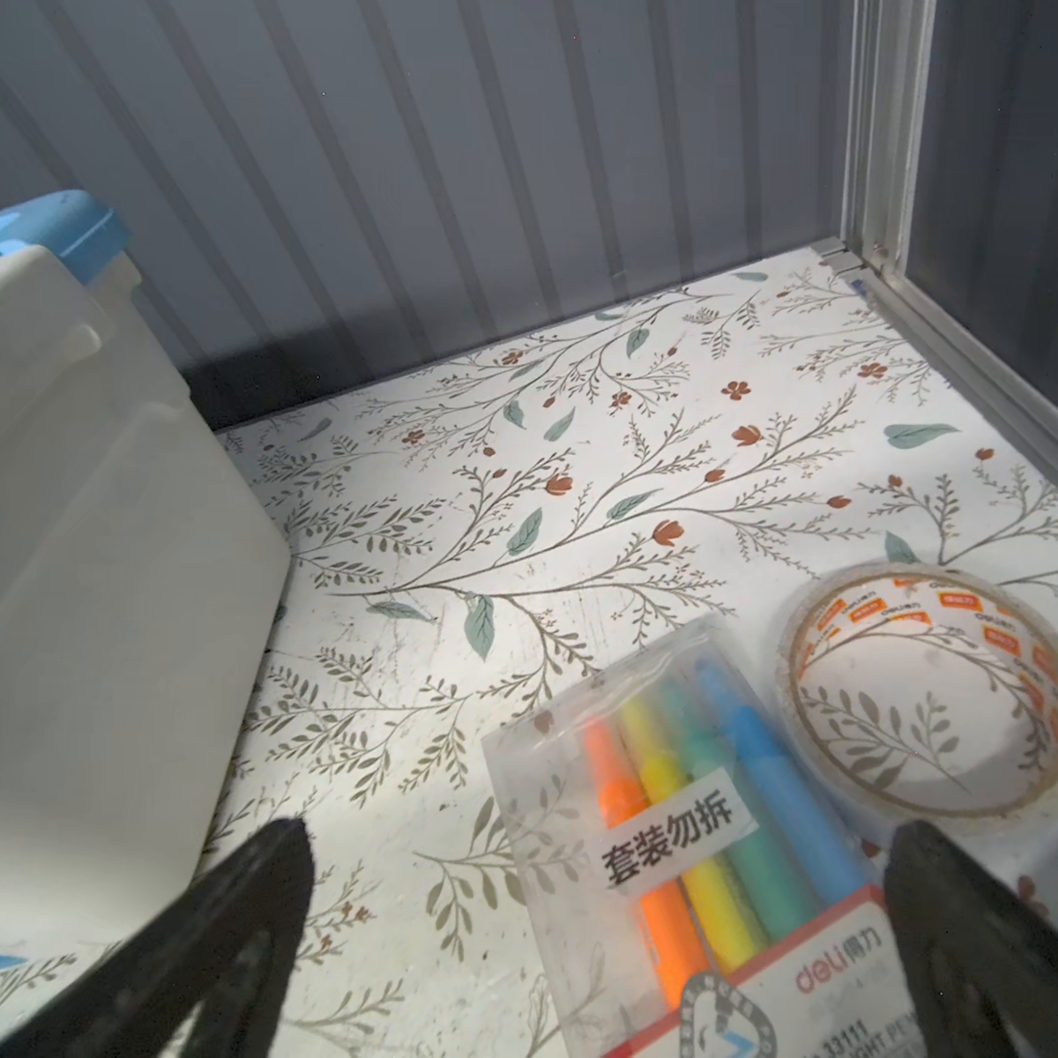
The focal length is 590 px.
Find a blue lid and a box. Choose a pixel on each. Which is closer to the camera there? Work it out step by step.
Blue lid: at (63, 222), depth ≈ 21.3 cm
Box: at (715, 942), depth ≈ 16.5 cm
Depths: 16.5 < 21.3
Closer to the camera: box
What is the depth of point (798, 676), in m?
0.204
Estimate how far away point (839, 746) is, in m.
0.205
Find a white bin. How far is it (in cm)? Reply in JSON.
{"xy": [33, 597], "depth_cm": 18.4}
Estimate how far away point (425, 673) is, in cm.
26.9
